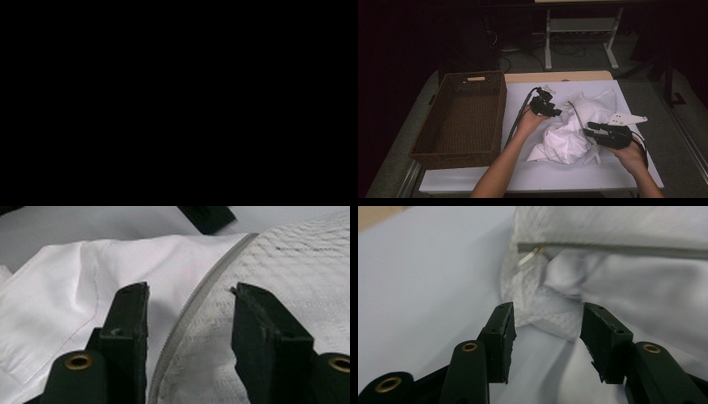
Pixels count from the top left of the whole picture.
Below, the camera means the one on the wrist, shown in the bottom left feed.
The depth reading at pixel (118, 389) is 7.5cm.
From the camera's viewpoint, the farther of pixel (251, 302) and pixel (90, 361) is pixel (251, 302).
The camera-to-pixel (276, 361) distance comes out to 7.3cm.
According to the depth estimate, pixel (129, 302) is 8.9cm from the camera.
